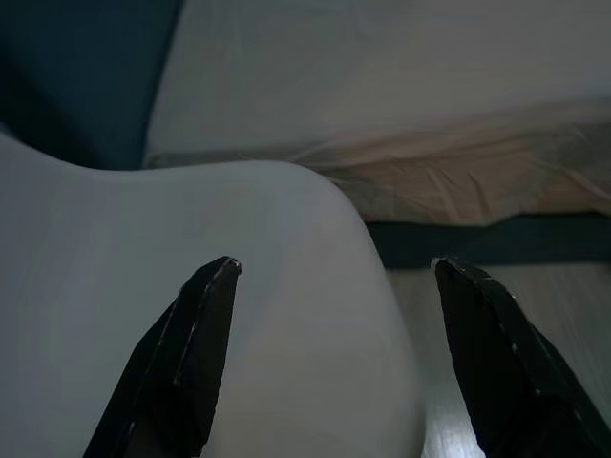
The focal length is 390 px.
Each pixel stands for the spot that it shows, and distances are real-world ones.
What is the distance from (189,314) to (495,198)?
0.616 m

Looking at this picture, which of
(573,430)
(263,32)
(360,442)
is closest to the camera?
(573,430)

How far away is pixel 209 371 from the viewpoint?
84mm

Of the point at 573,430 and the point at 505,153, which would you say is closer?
the point at 573,430

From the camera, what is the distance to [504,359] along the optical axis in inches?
2.90

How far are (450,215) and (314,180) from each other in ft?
0.808

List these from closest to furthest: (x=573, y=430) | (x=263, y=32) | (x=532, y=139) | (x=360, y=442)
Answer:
(x=573, y=430) → (x=360, y=442) → (x=532, y=139) → (x=263, y=32)

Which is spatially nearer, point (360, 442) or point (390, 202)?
point (360, 442)

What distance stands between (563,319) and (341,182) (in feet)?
1.933

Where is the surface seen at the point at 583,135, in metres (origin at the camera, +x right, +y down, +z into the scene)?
(0.383, -0.128, 0.532)

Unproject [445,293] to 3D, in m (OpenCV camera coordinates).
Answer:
(0.038, 0.018, 0.107)

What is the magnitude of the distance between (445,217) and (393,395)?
1.101 ft

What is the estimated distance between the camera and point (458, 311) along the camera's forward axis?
0.097 metres

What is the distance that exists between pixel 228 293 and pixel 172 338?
0.030m

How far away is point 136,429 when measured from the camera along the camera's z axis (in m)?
0.061

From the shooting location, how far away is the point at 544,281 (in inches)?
33.25

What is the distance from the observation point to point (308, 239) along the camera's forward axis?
48.5 cm

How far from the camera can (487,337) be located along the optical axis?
0.080 m

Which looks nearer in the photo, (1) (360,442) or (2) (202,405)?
(2) (202,405)

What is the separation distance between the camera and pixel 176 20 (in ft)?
2.737

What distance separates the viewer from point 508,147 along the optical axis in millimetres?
544

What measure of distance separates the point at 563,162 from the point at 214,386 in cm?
63.4

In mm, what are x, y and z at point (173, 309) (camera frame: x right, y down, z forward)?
(-28, 17, 81)
